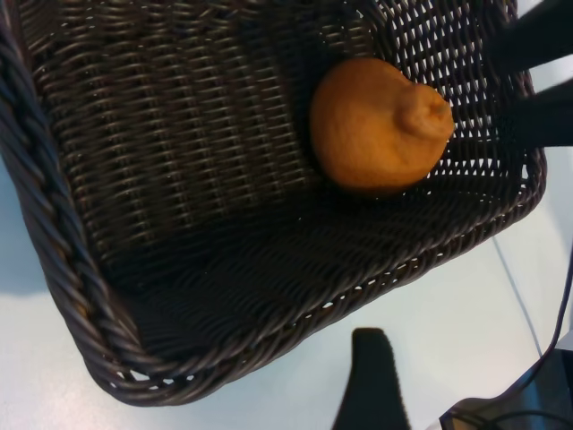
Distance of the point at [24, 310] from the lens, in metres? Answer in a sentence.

The distance between the lens and the point at [24, 310] is 0.212 metres.

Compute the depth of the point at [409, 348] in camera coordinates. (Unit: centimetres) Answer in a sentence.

The point at [409, 348] sits 35.6 centimetres from the camera.

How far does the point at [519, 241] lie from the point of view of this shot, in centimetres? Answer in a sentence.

From the viewpoint of this photo, the point at [519, 241] is 44.5 centimetres away.

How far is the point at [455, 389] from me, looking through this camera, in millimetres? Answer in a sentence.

The depth of the point at [455, 389] is 391 millimetres.

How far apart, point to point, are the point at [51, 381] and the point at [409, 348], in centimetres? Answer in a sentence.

Measured point to point, the point at [51, 381] and the point at [409, 348] are 24.6 centimetres apart.

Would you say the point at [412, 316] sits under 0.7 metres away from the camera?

yes

